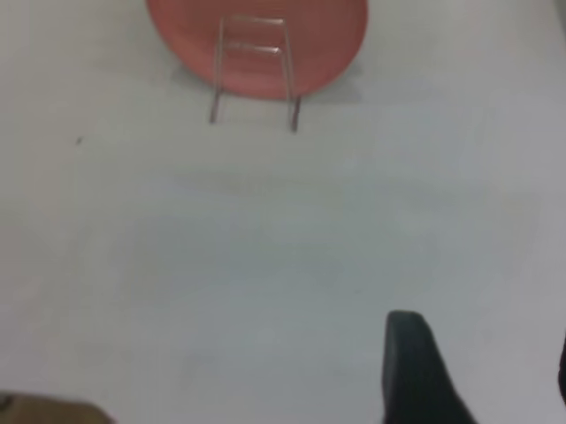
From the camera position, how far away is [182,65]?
0.588m

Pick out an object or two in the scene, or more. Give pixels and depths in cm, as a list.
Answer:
- plate rack (289,74): 55.1 cm

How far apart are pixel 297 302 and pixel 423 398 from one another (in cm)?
37.1

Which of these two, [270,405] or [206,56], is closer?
[270,405]

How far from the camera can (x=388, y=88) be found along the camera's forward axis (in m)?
0.579

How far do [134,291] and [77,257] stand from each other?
0.062 m

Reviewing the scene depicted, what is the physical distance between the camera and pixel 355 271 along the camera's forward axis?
473 millimetres

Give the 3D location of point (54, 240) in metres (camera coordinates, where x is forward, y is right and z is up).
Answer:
(0.481, -0.199, -0.022)

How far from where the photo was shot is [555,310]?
0.459 metres

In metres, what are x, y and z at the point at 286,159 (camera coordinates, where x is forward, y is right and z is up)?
(0.531, 0.008, 0.057)

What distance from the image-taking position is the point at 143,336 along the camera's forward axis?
17.34 inches

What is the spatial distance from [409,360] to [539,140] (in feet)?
1.701

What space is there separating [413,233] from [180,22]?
0.303m

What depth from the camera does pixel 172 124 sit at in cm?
54.9

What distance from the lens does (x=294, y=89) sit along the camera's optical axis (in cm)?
55.6

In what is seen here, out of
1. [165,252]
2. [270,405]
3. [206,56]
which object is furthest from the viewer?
[206,56]

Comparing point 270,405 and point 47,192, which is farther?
point 47,192

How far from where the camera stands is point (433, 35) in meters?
0.620
